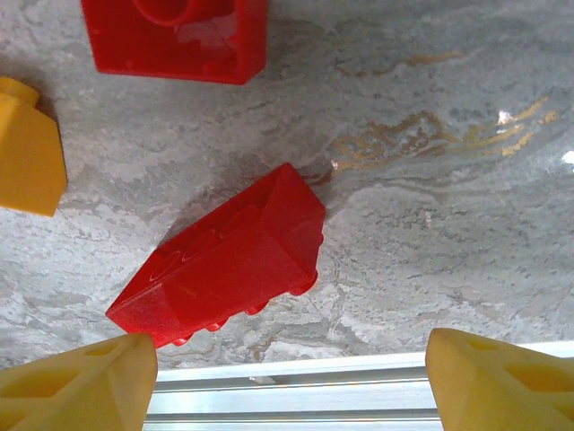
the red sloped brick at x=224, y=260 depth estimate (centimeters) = 8.3
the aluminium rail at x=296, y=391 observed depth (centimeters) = 16.0
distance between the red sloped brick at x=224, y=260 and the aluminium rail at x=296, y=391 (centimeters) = 10.6
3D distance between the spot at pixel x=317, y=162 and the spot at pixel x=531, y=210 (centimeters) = 6.0
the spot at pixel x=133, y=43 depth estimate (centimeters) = 7.1
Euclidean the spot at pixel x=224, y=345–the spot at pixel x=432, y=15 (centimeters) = 14.0
